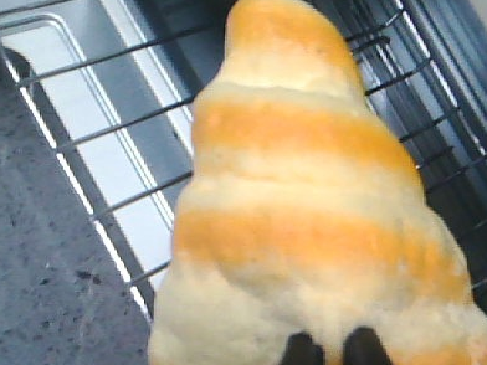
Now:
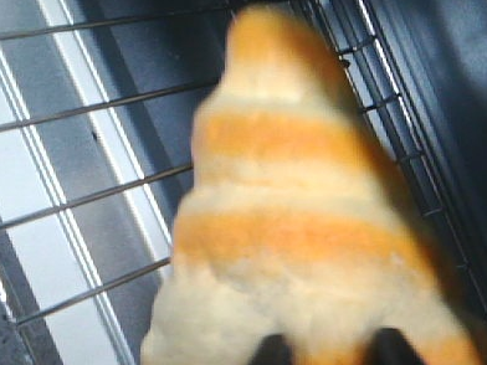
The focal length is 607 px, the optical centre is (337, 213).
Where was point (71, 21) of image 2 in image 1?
[144, 40]
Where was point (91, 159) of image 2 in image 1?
[175, 154]
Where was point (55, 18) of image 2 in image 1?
[131, 39]
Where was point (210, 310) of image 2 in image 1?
moved
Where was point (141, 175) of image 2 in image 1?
hidden
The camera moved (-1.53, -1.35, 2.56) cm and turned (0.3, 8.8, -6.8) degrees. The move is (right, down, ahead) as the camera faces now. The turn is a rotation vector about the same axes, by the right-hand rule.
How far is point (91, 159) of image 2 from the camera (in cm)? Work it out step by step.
Same point in image 1: (175, 154)
Lens distortion: small
With the camera's turn undone = (175, 154) rotated by (-0.3, -8.8, 6.8) degrees = (79, 129)
Shift in y = 129 − 159 = -30 px
Pixels from centre = 129 − 213 = -84 px
Depth = (focal length × move down − pixels from centre × move ahead) / shift = (607 × (-1.35) − (-84) × 2.56) / (-30) = (-819.45 − (-215.04)) / (-30) = -604.41 / (-30) = 20.1 cm
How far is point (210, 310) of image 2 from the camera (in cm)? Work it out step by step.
Same point in image 1: it moved, so can't triangulate
Depth ≈ 12.9 cm
